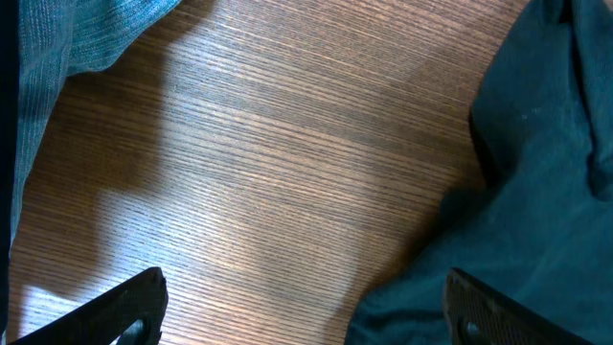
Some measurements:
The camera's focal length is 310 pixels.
### Estimate how far from the lens point [580, 35] is. (in millimetres)
146

### I need the actual distance from point [580, 35] to point [510, 21], not the on-screen one. (in millimetres)
34

### Tell me how far into the scene point [491, 144] sits, measured from the camera. (in millimetres)
158

### Camera-wise, point [455, 307] or point [166, 149], which is closer?
point [455, 307]

### is point [191, 198] closer than 80 millimetres to the camera
(yes/no)
no

### Please report the distance between the lens and point [220, 248]. (in millimetres)
160

### I'd like the distance from the camera to point [510, 21]. (in millimetres)
146

